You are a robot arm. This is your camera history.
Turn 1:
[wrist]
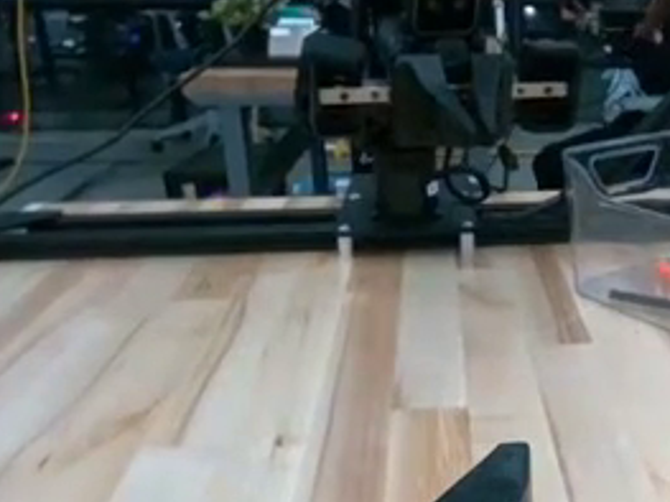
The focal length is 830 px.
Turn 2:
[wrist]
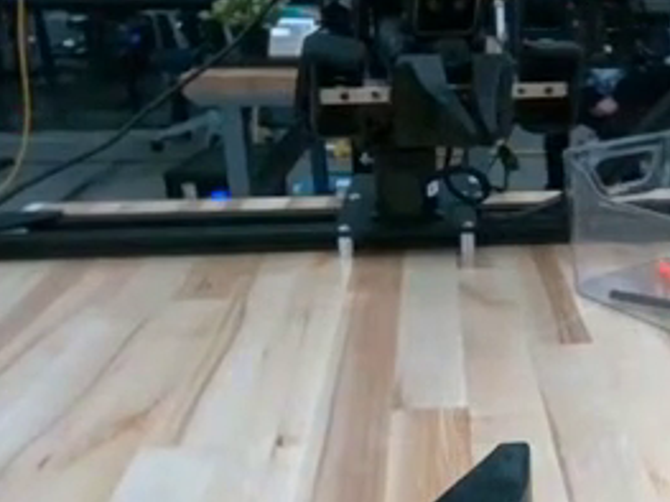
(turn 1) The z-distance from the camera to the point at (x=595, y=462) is 40.1cm.
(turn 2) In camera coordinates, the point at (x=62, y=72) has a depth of 481.5cm.
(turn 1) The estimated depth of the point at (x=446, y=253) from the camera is 74.3cm.
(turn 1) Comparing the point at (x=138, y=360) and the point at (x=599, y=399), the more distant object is the point at (x=138, y=360).
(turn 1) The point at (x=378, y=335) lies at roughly 58.0cm from the camera.
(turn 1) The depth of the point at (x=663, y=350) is 51.6cm.
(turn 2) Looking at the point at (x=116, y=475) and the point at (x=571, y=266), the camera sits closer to the point at (x=116, y=475).
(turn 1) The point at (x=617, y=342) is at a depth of 53.1cm.
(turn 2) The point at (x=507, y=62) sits 55.0cm from the camera.
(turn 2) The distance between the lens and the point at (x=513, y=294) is 63.4cm.
